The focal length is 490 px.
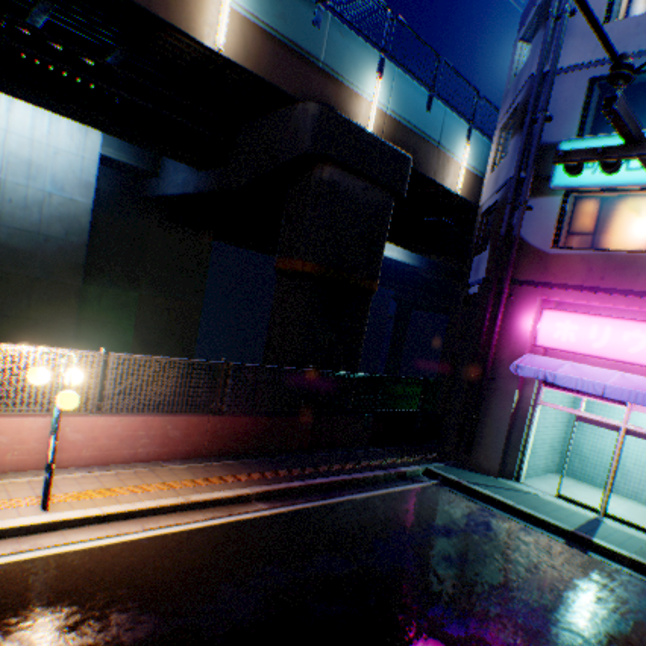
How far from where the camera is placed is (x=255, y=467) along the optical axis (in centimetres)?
1109

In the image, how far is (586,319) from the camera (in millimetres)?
12235

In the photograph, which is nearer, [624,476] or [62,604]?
[62,604]

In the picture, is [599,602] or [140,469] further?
[140,469]

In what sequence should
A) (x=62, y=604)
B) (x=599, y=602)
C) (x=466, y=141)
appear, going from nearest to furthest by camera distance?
(x=62, y=604) → (x=599, y=602) → (x=466, y=141)

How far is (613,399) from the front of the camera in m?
11.7

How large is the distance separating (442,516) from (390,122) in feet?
41.0

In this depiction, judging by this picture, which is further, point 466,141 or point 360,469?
point 466,141

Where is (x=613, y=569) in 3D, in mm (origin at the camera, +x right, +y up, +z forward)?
(5948, -5032, 8822)

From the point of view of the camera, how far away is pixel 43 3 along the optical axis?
40.3 feet

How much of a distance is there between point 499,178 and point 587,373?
285 inches

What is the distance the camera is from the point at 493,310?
46.9 feet

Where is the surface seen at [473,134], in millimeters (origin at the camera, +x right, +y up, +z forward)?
(6032, 7326, 19300)

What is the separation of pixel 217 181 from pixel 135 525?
12253 millimetres

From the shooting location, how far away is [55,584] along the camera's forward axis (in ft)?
20.5

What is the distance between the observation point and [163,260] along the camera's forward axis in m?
23.8

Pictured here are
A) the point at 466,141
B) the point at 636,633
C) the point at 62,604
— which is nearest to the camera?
the point at 62,604

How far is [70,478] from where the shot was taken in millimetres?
9041

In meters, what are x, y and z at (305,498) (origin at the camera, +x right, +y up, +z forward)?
(-0.33, -3.79, 10.21)

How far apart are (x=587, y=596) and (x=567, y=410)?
5874mm

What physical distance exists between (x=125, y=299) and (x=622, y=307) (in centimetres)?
1981

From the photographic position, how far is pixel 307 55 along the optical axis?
14220 millimetres

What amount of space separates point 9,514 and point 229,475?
3.90 metres
